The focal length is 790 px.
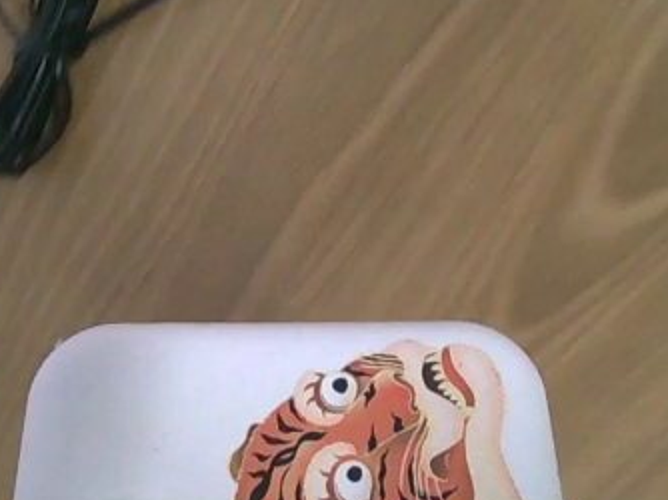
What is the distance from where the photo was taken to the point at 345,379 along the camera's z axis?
84mm

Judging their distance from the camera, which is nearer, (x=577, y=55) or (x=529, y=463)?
(x=529, y=463)

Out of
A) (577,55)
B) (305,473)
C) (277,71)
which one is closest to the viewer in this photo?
(305,473)

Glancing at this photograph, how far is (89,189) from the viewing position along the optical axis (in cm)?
22.3

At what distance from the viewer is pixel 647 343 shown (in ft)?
0.58

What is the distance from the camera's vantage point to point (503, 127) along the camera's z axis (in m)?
0.18

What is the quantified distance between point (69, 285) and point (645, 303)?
0.16 metres

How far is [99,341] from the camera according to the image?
0.09m

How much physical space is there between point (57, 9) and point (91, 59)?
0.02 m

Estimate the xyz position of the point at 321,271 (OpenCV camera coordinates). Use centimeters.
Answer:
(-0.4, 0.6, 20.2)

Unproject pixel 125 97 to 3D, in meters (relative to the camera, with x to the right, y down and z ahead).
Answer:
(-0.058, -0.042, 0.215)

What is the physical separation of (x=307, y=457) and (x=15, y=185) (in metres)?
0.18

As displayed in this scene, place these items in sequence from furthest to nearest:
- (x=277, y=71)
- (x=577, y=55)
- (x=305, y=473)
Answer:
(x=277, y=71) > (x=577, y=55) > (x=305, y=473)

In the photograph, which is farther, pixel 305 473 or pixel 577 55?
pixel 577 55

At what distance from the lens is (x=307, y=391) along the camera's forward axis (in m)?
0.08

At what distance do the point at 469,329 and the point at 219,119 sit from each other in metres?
0.13

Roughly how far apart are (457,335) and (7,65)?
0.19m

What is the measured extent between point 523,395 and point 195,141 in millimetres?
144

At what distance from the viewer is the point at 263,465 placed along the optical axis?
0.260ft

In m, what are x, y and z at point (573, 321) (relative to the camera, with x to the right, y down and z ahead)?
(0.054, 0.016, 0.182)

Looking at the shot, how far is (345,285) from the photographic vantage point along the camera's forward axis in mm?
200

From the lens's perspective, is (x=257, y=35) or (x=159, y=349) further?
(x=257, y=35)

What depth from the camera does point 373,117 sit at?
193 millimetres
